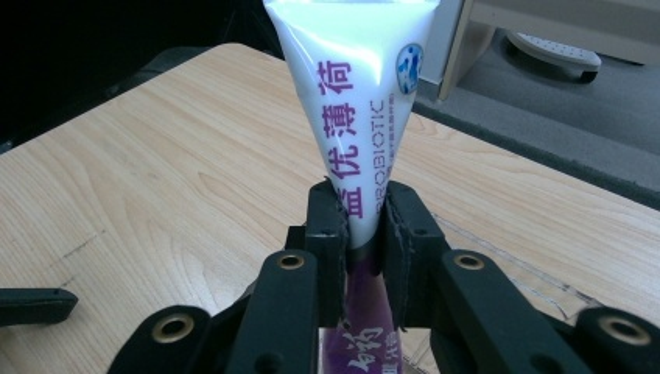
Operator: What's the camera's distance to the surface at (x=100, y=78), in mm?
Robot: 1283 millimeters.
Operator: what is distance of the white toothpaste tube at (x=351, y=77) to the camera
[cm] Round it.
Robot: 7 centimeters.
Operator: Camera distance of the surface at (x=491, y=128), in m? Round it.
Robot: 1.24 meters.
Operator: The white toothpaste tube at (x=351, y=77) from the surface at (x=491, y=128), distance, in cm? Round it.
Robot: 132 centimeters.
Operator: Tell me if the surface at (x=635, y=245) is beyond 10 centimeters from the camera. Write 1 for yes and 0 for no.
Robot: 1
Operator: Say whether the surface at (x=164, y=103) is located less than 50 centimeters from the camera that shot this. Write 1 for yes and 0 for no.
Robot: 1
